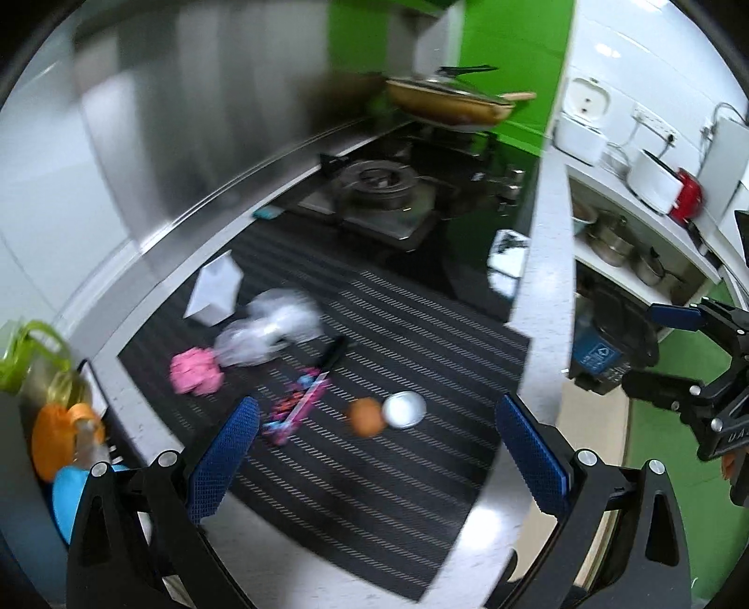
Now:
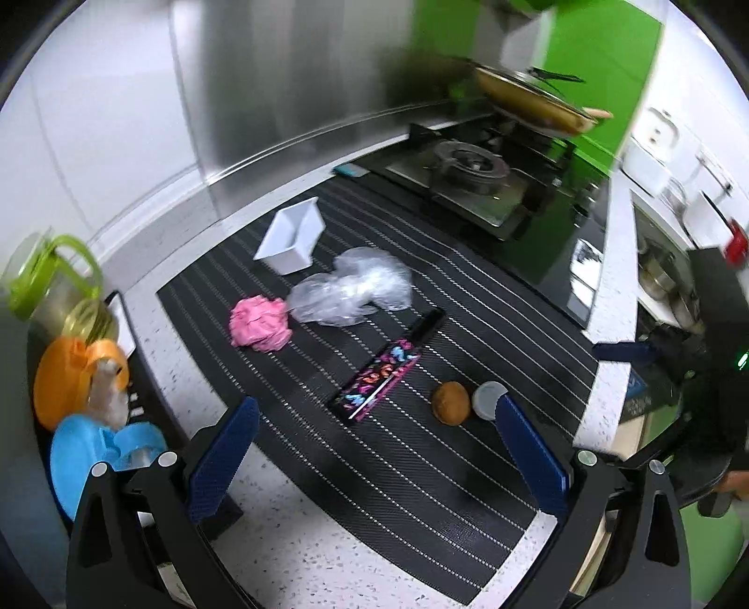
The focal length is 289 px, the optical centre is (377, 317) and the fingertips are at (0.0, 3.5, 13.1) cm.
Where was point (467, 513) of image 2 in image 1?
[398, 515]
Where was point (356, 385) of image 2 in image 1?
[274, 413]
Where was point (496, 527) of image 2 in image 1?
[430, 527]
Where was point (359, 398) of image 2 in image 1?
[278, 424]
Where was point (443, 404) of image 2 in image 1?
[358, 419]
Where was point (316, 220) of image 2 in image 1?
[232, 271]
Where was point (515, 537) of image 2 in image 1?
[450, 535]
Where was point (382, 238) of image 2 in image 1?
[294, 275]
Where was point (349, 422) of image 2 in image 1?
[275, 446]
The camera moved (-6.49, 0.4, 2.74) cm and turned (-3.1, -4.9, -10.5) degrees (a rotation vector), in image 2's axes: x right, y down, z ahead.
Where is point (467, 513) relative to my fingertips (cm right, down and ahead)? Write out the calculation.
Match in image 1: (398, 515)
Lens distortion: too large to triangulate
Estimated depth ~ 17.7 cm
Right of the camera ~ 7.0 cm
Down from the camera ~ 15.1 cm
Offset = (right, down, depth) - fingertips = (7.0, 15.1, 17.7) - (0.0, 3.5, 13.1) = (7.0, 11.6, 4.6) cm
Between the fingers? no
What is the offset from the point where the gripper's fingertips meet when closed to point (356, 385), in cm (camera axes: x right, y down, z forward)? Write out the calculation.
Match in image 1: (274, 413)
Lens distortion: too large to triangulate
Estimated depth ~ 20.7 cm
Right of the camera = (x - centre x) * depth / focal length = (356 - 377) * 20.7 / 289 = -1.5 cm
Down from the camera = (y - centre y) * depth / focal length = (385 - 317) * 20.7 / 289 = 4.9 cm
Offset = (right, down, depth) - fingertips = (-1.5, 4.9, 20.7) - (0.0, 3.5, 13.1) = (-1.5, 1.4, 7.6) cm
Between the fingers? no
